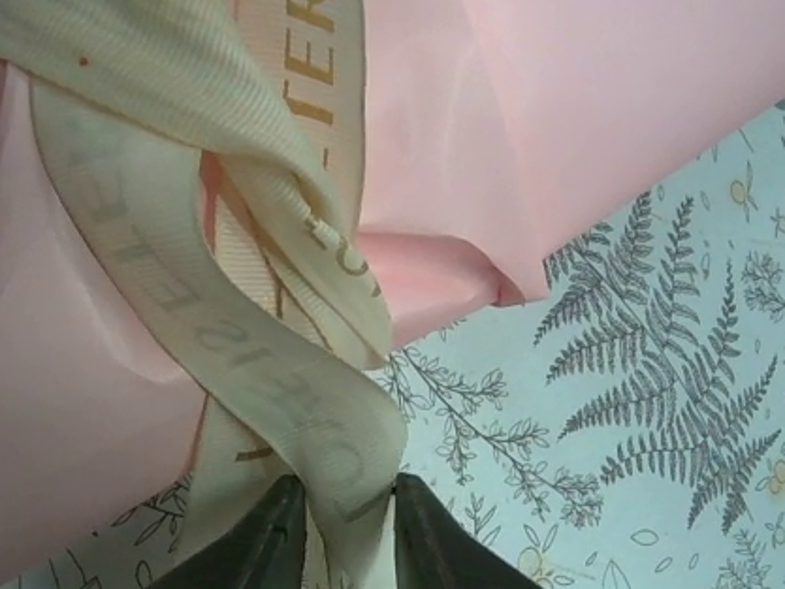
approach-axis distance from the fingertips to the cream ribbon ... 1.9 centimeters.
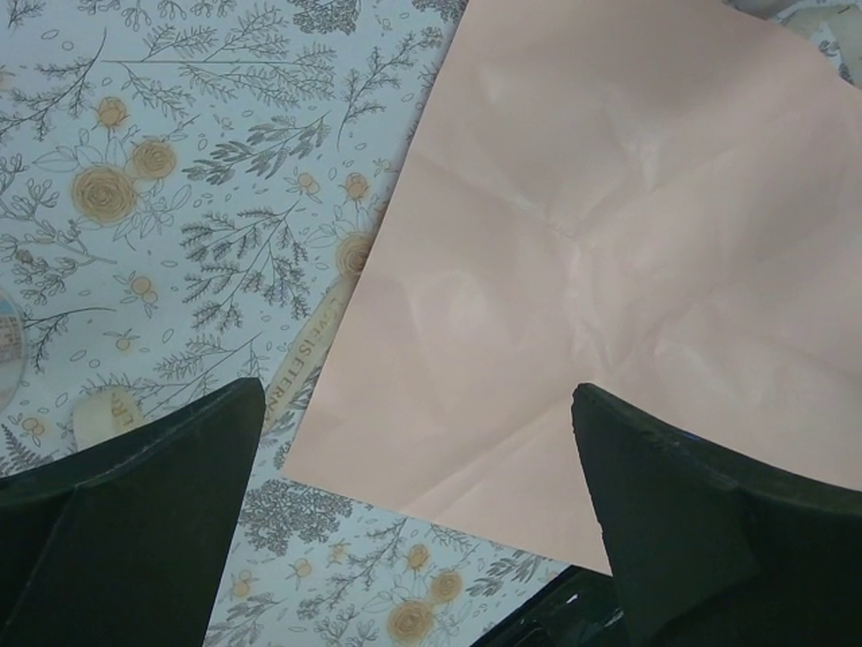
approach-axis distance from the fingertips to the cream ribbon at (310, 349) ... 16.3 centimeters.
